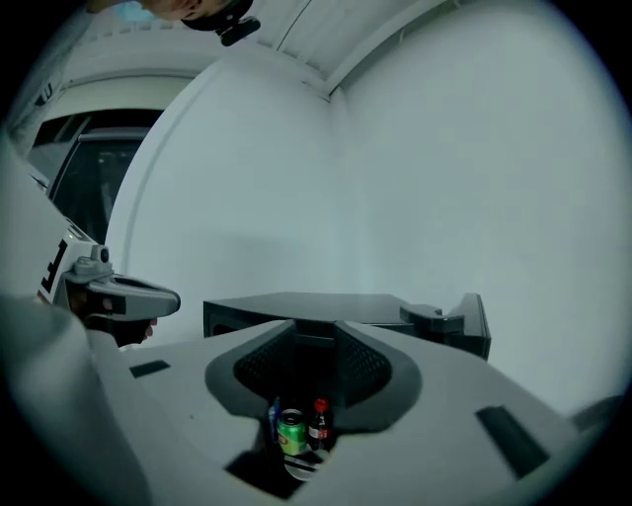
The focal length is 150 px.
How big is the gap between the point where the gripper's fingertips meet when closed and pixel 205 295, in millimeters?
519

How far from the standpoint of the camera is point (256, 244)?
22.64 inches

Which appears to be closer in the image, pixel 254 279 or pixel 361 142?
pixel 254 279

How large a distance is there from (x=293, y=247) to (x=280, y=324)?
0.572m

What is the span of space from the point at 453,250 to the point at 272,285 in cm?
69.1

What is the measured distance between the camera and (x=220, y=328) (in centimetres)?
21.9

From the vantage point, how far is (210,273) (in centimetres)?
46.8

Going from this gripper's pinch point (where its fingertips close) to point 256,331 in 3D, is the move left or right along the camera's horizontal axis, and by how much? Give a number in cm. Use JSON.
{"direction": "left", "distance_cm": 3.2}

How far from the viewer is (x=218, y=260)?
490 millimetres

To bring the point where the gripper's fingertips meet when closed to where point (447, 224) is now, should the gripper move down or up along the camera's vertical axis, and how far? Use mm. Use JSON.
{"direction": "up", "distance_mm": 147}

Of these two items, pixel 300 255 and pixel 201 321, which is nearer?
pixel 201 321

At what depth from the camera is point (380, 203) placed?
0.652 metres

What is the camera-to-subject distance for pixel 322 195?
2.634ft

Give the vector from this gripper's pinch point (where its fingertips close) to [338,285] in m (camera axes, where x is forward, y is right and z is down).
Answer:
(0.653, 0.125, 0.123)

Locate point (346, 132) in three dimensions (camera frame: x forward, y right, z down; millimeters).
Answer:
(845, 206, -799)

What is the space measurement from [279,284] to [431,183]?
2.425 ft

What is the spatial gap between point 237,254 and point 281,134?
0.707m

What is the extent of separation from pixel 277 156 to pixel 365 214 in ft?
1.765

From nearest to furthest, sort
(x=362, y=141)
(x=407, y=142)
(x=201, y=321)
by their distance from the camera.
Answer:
(x=201, y=321)
(x=407, y=142)
(x=362, y=141)

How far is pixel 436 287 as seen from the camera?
0.441 meters

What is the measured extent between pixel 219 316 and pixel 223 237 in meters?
0.384

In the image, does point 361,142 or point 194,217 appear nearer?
point 194,217

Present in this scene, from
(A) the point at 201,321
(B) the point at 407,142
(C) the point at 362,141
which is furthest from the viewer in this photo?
(C) the point at 362,141

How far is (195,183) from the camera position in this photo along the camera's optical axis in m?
0.465

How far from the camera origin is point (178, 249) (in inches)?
16.32

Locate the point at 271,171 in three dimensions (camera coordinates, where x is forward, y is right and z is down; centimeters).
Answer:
(65.3, -21.4, -38.3)

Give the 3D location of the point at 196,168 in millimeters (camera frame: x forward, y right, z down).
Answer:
(468, -488, -338)
